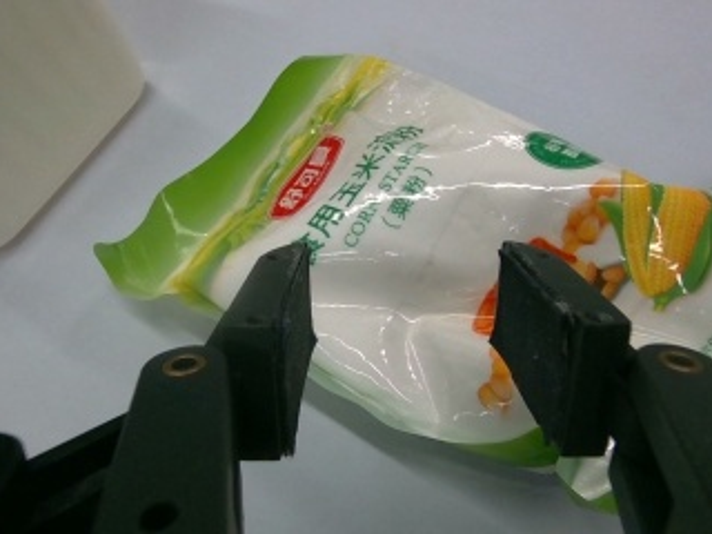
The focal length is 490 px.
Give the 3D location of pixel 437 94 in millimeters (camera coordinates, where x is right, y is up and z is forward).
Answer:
(30, 64, 178)

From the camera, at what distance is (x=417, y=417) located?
0.138 metres

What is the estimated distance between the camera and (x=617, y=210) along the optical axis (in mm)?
136

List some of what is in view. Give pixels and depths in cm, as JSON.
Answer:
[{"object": "pouch", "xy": [439, 234], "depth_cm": 14.7}]

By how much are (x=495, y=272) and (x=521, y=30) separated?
158 millimetres

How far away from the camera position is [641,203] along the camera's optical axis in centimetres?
13.5

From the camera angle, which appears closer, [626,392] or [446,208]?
[626,392]

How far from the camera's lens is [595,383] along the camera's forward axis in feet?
0.231

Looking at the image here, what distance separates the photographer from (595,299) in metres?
0.075

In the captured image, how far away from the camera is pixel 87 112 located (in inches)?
9.32

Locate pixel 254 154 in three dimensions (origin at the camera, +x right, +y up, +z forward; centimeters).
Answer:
(-4.1, 4.6, 19.9)

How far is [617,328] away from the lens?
68 millimetres

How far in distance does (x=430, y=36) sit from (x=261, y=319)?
0.224 meters

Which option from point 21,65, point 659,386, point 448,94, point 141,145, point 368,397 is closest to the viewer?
point 659,386

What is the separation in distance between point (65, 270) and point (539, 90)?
229 mm

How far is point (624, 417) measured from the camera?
67 millimetres

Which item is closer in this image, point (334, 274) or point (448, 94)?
point (334, 274)

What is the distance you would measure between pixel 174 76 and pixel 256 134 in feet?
0.361
